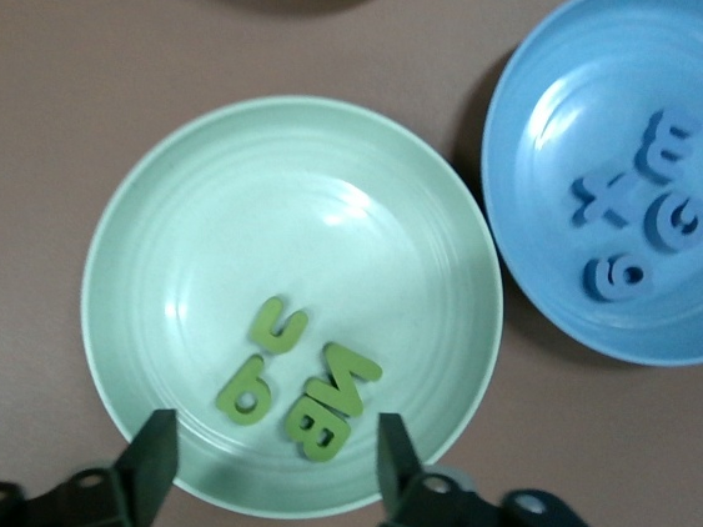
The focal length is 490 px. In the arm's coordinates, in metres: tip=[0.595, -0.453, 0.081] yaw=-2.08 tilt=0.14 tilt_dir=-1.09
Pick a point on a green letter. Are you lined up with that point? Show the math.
Green letter: at (244, 398)
Spot straight below the gripper: (275, 393)
Error right in the image ≈ -0.016 m
Error up in the image ≈ -0.003 m
Image right, in the arm's axes = (cos(yaw), sin(yaw)) = (cos(-2.08), sin(-2.08)) = (-0.487, -0.873)
Image up, in the arm's axes = (-sin(yaw), cos(yaw)) = (0.873, -0.487)
Move = error right × image right + error up × image up = -0.016 × (-0.487, -0.873) + (-0.003) × (0.873, -0.487) = (0.005, 0.015) m
Target = tip + move = (0.595, -0.453) + (0.005, 0.015) = (0.600, -0.438) m
Length of the move = √(0.005² + 0.015²) = 0.016 m
Lined up (within 0.02 m)? 0.016 < 0.02, so yes
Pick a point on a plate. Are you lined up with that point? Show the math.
Plate: at (291, 249)
Spot straight below the gripper: (275, 393)
Error right in the image ≈ 0.009 m
Error up in the image ≈ 0.072 m
Image right, in the arm's axes = (cos(yaw), sin(yaw)) = (cos(-2.08), sin(-2.08)) = (-0.487, -0.873)
Image up, in the arm's axes = (-sin(yaw), cos(yaw)) = (0.873, -0.487)
Move = error right × image right + error up × image up = 0.009 × (-0.487, -0.873) + 0.072 × (0.873, -0.487) = (0.058, -0.043) m
Target = tip + move = (0.595, -0.453) + (0.058, -0.043) = (0.653, -0.496) m
Length of the move = √(0.058² + (-0.043)²) = 0.072 m
Lined up (within 0.02 m)? 0.072 ≥ 0.02, so no
